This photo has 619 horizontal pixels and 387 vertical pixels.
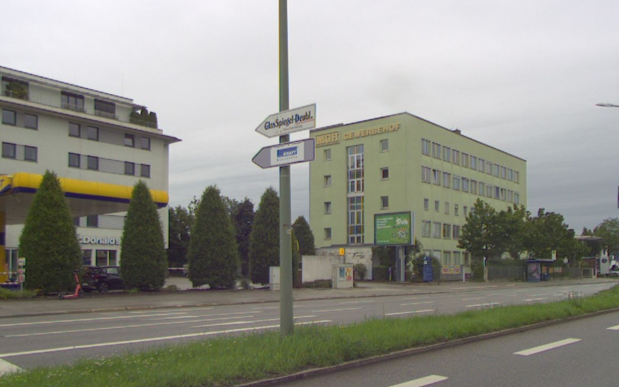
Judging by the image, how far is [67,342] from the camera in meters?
9.64

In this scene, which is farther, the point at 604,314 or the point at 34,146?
the point at 34,146

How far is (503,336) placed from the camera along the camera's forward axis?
11182 millimetres

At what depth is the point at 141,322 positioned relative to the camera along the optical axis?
13364 millimetres

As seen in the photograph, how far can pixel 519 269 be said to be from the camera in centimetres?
6793

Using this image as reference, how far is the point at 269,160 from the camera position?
8.65m

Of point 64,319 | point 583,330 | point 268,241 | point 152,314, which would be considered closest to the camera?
point 583,330

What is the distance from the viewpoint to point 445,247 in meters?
75.9

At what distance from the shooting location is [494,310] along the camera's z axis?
1367 centimetres

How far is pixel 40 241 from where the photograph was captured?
77.9 ft

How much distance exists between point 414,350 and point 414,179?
6148 centimetres

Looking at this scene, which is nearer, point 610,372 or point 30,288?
point 610,372

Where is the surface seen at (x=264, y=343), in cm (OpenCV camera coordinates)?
(-62, 196, 755)

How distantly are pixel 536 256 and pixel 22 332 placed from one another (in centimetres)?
6501

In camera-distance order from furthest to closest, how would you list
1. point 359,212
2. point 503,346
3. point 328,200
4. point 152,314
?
point 328,200
point 359,212
point 152,314
point 503,346

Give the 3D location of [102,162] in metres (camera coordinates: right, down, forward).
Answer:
(-20.63, -3.01, 55.68)

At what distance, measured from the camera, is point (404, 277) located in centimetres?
4879

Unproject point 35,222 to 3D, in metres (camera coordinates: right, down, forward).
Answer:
(-11.90, 1.17, 24.02)

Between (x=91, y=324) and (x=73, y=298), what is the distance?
32.5ft

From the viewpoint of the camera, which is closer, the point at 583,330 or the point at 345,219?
the point at 583,330

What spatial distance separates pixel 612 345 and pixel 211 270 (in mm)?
23837

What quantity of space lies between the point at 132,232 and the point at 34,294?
20.3 ft

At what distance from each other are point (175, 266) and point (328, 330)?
65.7 metres
